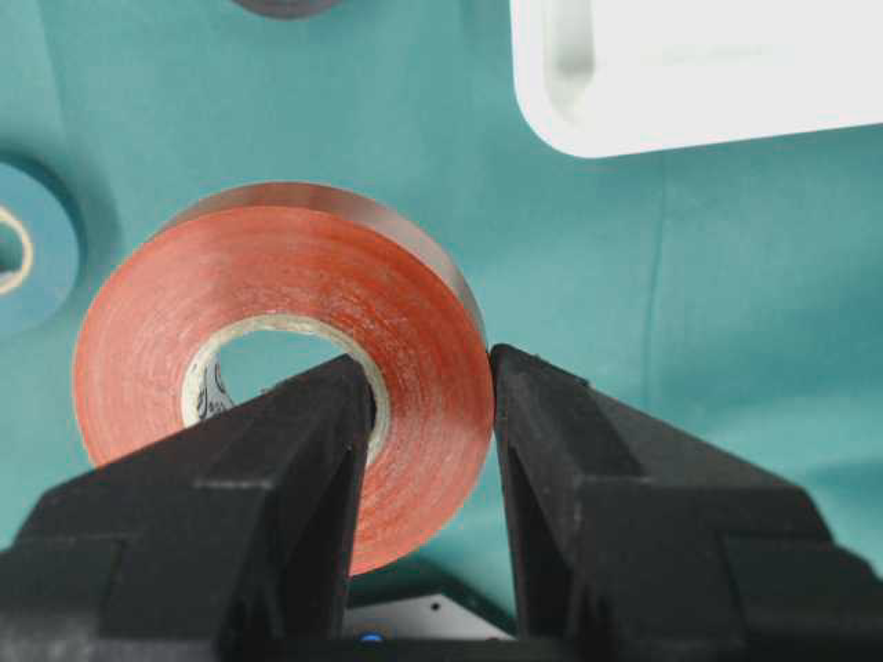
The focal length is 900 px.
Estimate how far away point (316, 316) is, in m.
0.141
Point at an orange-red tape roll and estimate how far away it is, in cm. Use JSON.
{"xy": [305, 258], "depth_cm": 13.6}
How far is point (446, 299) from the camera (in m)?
0.140
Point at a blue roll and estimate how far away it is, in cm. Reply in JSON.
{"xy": [35, 290], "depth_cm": 35.3}
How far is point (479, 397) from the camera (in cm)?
14.9
